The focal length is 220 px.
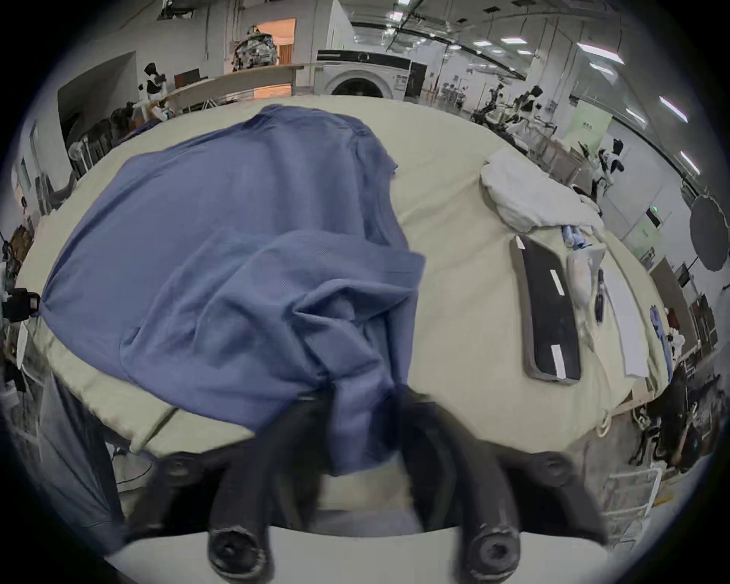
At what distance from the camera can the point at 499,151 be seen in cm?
42.7

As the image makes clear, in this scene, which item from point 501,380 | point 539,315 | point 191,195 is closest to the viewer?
point 501,380

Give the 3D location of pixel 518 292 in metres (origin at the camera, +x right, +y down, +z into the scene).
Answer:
(0.149, 0.000, 0.175)

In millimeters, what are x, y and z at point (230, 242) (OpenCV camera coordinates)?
(-92, -34, 127)

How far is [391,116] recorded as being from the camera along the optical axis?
45.0 cm

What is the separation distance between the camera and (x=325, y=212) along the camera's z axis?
190 millimetres

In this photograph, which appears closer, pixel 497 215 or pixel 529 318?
pixel 529 318

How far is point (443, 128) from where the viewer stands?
1.508ft

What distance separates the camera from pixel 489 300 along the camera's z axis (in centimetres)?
16.5

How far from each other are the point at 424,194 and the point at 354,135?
0.165 meters

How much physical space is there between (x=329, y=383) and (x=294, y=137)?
341mm

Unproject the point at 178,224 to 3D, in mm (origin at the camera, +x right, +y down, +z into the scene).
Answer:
(-196, -71, 165)

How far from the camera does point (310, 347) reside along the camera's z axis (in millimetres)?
95

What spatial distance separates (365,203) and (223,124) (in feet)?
1.735

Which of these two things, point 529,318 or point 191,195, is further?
point 191,195

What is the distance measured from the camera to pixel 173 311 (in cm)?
9.4

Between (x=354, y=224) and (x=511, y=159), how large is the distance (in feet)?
1.698

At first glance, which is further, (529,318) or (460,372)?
(529,318)

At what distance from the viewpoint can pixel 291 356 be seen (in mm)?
92

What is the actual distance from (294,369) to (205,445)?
0.289 feet

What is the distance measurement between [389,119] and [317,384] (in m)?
0.586

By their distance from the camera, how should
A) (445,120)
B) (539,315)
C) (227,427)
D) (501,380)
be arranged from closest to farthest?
1. (227,427)
2. (501,380)
3. (539,315)
4. (445,120)

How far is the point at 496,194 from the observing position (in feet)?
0.752
